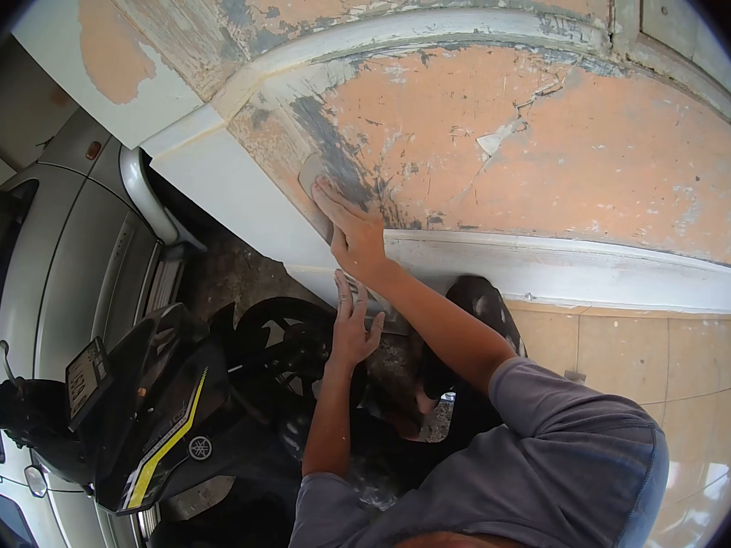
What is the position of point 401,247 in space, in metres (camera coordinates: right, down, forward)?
(0.067, -0.049, 0.519)

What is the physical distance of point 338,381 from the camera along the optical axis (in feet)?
1.506

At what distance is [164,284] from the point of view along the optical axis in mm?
973

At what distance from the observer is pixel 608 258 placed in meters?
0.364

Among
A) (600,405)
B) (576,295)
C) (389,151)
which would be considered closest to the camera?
(600,405)

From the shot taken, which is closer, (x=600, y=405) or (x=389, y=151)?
(x=600, y=405)

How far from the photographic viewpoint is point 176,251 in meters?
1.021

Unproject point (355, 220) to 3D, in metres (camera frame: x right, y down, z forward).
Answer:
(-0.012, -0.063, 0.332)

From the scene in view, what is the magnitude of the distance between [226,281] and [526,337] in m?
1.355

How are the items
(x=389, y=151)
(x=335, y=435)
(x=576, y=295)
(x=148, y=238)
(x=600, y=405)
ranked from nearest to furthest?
(x=600, y=405) → (x=389, y=151) → (x=335, y=435) → (x=576, y=295) → (x=148, y=238)

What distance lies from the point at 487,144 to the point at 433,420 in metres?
0.898

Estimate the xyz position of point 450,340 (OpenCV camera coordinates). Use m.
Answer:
(0.121, 0.093, 0.378)

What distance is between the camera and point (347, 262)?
362mm

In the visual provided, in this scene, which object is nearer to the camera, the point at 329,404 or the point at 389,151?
the point at 389,151

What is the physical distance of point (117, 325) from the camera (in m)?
0.694

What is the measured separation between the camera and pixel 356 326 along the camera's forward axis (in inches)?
18.84

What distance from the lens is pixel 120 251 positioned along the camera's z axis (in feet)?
2.391

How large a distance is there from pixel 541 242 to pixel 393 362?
0.722 meters

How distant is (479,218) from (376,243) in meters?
0.161

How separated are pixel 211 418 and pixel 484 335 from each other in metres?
0.446

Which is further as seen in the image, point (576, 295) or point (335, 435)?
point (576, 295)

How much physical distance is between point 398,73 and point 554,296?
596 mm

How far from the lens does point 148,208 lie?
854 mm
